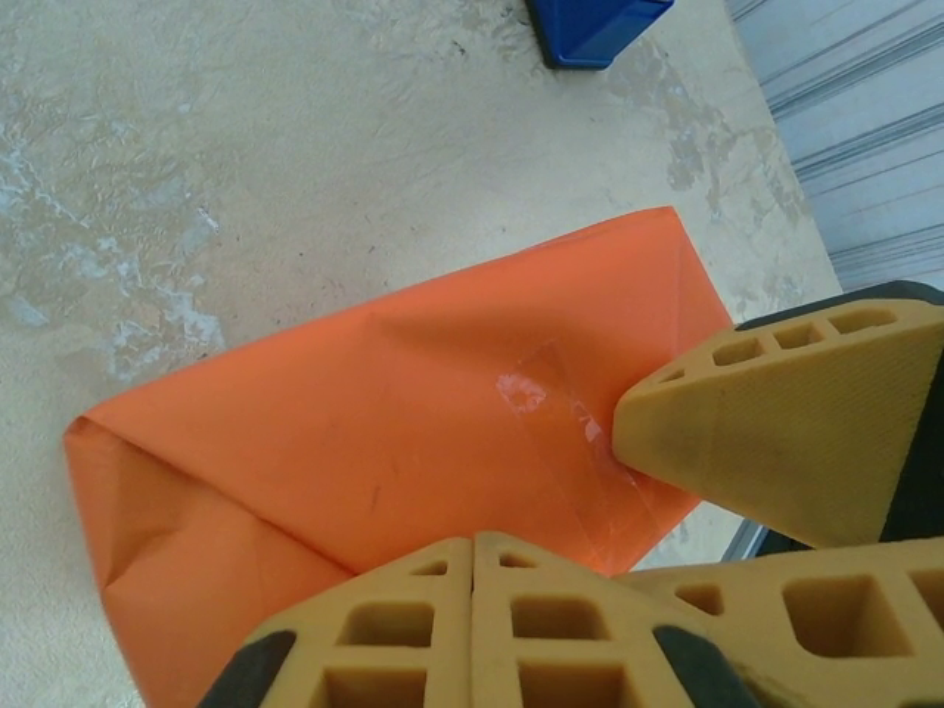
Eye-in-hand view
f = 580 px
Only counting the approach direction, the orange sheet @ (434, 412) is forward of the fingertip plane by 1.8 centimeters.
